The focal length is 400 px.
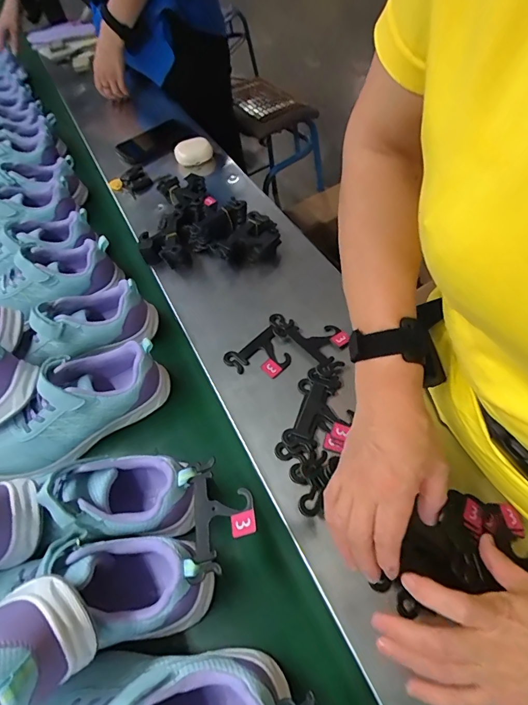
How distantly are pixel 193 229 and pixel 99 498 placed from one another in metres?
0.424

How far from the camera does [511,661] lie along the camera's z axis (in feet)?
0.865

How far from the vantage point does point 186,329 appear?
55.8cm

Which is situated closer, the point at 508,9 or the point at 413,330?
the point at 508,9

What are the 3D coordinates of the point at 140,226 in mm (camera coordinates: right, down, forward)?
(-225, -229, 736)

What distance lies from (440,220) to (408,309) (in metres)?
0.133

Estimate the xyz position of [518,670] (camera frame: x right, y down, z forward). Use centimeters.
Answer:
(16.6, 20.7, 26.3)

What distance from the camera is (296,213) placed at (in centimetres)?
142.1

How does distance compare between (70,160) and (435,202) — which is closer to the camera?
(435,202)

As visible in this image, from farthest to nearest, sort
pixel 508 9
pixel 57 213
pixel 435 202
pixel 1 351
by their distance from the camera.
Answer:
pixel 57 213
pixel 1 351
pixel 435 202
pixel 508 9

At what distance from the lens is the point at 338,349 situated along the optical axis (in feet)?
1.692

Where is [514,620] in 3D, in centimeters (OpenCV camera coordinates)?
(16.6, 17.7, 26.7)

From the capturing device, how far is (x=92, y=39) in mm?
1456

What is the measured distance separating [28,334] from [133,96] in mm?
862

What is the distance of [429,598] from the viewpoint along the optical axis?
0.276 metres

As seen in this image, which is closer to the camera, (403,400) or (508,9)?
(508,9)

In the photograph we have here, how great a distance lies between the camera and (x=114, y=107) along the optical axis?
1.061 metres

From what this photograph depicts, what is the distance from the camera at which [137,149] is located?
0.899 metres

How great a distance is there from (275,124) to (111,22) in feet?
1.810

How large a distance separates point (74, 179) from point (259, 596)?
787mm

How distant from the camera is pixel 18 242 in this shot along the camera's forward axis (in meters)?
0.635

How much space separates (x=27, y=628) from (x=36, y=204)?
0.710 meters

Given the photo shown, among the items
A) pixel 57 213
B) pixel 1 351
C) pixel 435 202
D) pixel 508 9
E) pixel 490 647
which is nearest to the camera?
pixel 508 9
